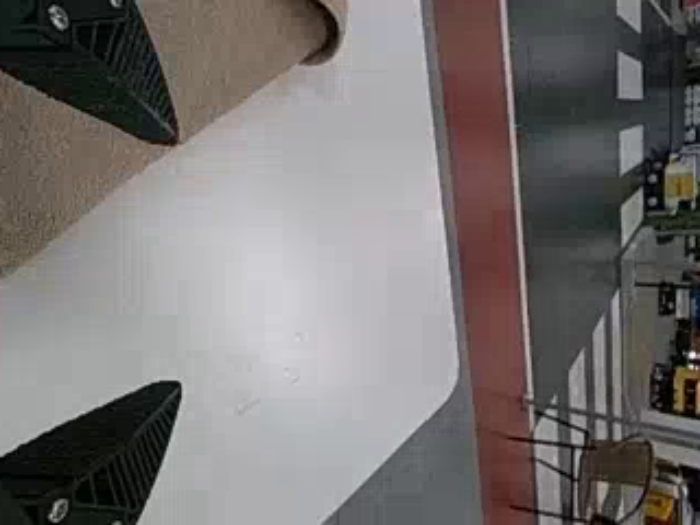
How much distance separates the camera from the surface at <585, 366>? Roughly is fine. Answer: 15 ft
Please report the distance between the lens and the surface at <438, 68>. Roughly is fine. Answer: 7 ft
Which is the more distant of the surface at <127, 169> and the surface at <438, 355>? Answer: the surface at <438, 355>
distance camera the surface at <561, 250>
Roughly is fine. Answer: 13 ft
Camera distance of the surface at <519, 276>? Roughly is fine. Answer: 10 ft
hey which is further back, the surface at <132, 99> or the towel at <62, 165> Answer: the towel at <62, 165>
I want to know how far the surface at <438, 68> is from the towel at <62, 165>. Roughly is fine. Answer: 7 ft
